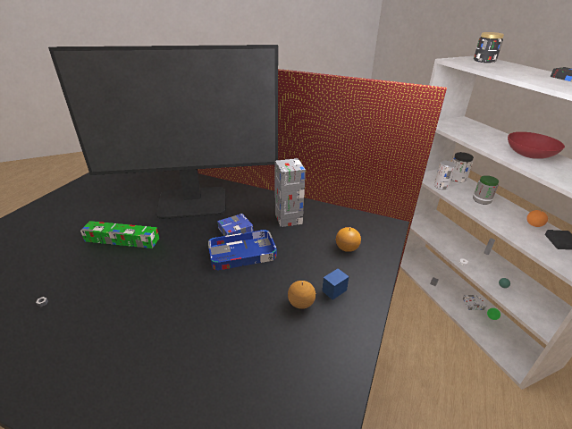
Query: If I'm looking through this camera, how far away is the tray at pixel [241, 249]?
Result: 99.5 centimetres
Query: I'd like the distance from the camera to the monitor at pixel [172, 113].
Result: 102.0 centimetres
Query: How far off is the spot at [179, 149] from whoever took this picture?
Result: 108.4 centimetres
